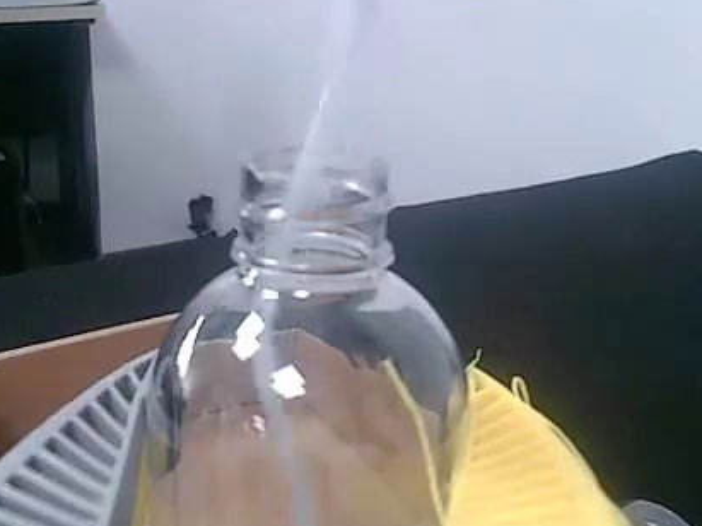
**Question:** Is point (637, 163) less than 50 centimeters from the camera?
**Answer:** no

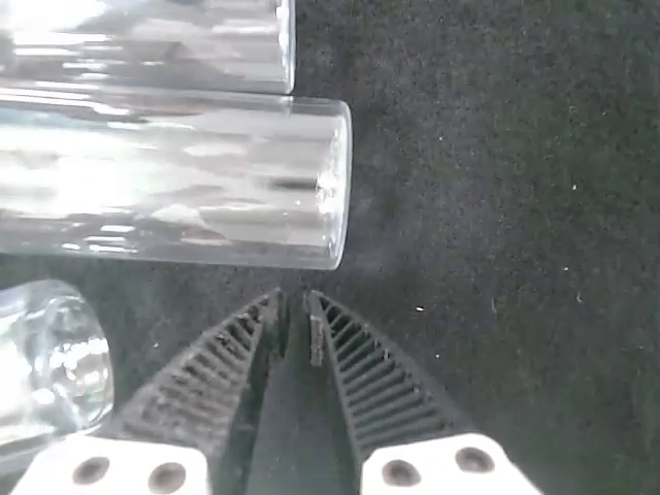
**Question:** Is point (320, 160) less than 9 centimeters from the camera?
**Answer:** no

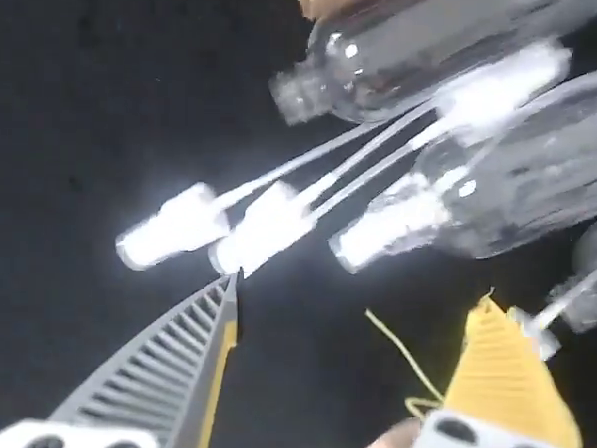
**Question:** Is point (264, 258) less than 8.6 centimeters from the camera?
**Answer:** no

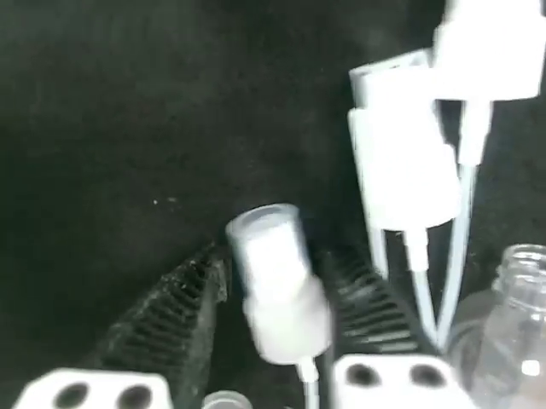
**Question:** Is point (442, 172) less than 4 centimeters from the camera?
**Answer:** no

